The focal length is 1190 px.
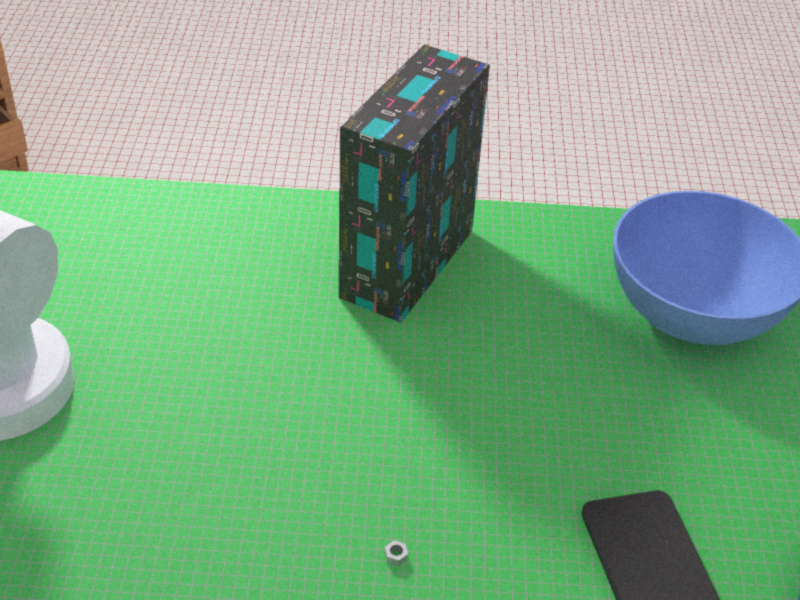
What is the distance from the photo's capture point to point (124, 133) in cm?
254.0

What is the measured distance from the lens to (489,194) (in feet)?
7.993

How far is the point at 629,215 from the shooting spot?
1122mm

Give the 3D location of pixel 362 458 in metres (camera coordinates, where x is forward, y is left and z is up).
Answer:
(0.984, 0.031, -0.132)

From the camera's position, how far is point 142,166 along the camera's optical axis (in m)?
2.458

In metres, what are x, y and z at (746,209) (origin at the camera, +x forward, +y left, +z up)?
(1.139, -0.333, 0.087)

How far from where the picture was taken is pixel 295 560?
2.979ft

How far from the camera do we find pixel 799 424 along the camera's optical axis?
1031 mm

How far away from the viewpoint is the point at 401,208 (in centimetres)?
101.4

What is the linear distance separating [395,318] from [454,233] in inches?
4.42

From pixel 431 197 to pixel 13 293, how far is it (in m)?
0.366

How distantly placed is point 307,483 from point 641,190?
165.5cm

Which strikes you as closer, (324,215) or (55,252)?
(55,252)

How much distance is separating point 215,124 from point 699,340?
1.714m

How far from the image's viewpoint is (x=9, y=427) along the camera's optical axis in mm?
970

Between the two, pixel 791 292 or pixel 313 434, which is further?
pixel 791 292
